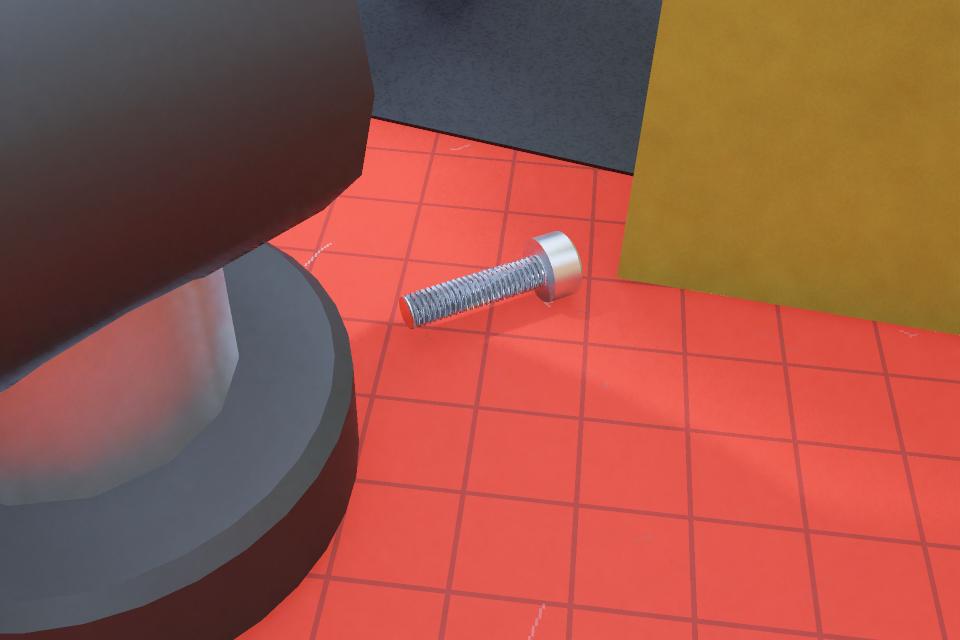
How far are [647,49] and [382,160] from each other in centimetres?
12.3

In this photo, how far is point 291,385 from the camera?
0.232 m

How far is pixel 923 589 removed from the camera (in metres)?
0.241

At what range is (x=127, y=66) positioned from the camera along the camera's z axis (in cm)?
15.3

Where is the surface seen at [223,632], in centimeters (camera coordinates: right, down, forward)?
(-5.3, 6.5, 21.8)

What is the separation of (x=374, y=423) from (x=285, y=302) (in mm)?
41

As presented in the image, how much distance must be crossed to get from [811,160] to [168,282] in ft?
0.554

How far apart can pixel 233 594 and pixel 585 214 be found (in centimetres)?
17.3

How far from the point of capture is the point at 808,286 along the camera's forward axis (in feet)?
0.980

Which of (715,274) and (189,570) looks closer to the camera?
(189,570)

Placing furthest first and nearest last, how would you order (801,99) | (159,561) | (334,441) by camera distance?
(801,99) → (334,441) → (159,561)

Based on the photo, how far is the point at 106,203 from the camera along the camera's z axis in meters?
0.158

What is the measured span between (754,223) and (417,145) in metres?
0.124

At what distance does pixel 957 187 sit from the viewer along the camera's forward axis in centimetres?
26.7

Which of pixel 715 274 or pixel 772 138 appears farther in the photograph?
pixel 715 274

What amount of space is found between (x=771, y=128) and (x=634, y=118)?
110mm

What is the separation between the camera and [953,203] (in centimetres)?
27.0

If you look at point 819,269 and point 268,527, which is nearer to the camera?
point 268,527

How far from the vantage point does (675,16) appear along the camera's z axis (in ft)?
0.826

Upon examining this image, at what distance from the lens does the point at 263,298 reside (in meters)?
0.252

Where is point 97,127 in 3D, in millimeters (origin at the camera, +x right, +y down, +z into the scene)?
(-56, -28, 153)

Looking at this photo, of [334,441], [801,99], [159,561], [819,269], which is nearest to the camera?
[159,561]

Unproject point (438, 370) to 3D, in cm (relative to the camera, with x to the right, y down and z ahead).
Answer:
(-1.1, 1.4, 28.5)
